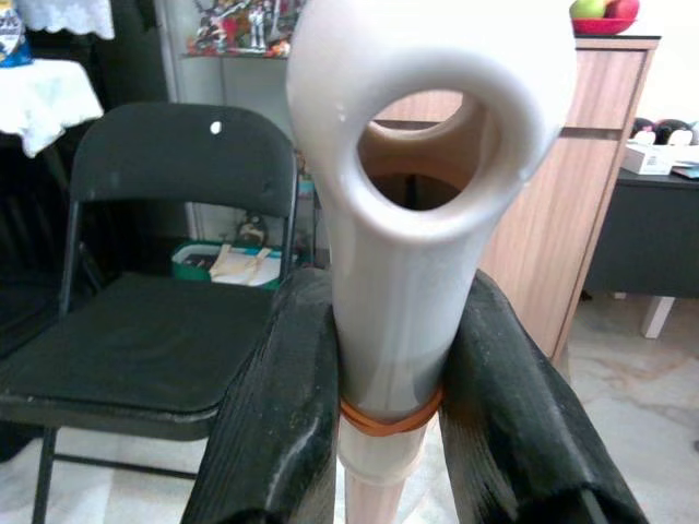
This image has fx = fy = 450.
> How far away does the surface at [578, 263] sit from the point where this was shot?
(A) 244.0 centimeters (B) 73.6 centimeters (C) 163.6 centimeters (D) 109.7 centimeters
D
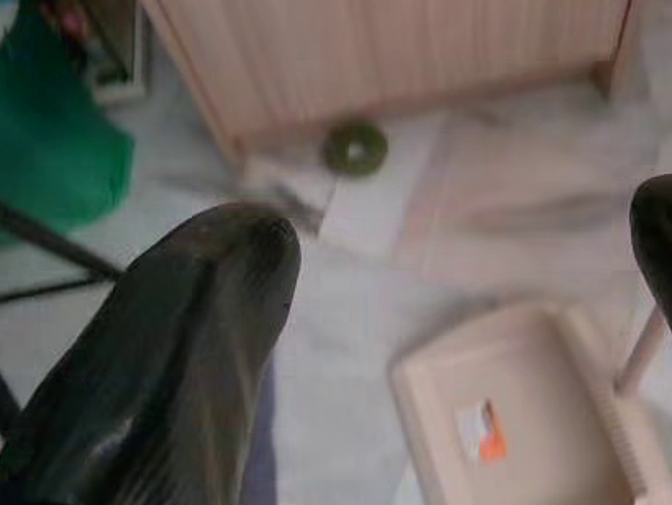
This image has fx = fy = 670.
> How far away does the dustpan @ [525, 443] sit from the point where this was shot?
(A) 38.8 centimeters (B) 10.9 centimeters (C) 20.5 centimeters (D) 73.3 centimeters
D
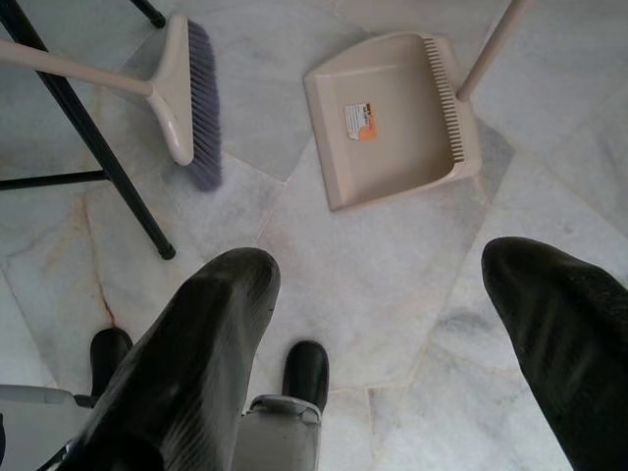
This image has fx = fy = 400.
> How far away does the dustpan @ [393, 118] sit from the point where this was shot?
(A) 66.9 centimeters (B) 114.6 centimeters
A
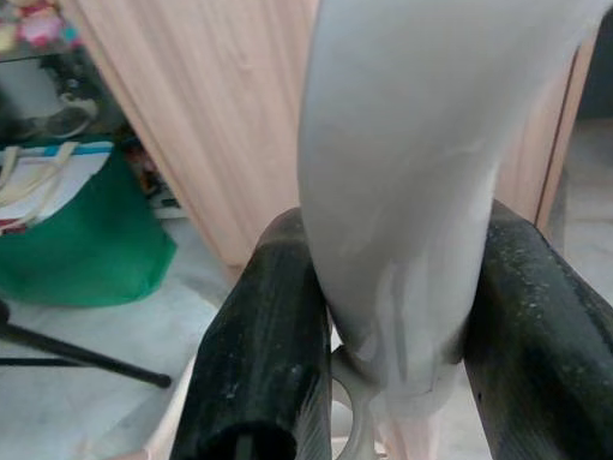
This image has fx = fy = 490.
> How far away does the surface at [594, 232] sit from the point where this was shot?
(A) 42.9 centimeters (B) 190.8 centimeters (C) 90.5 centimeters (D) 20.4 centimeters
C
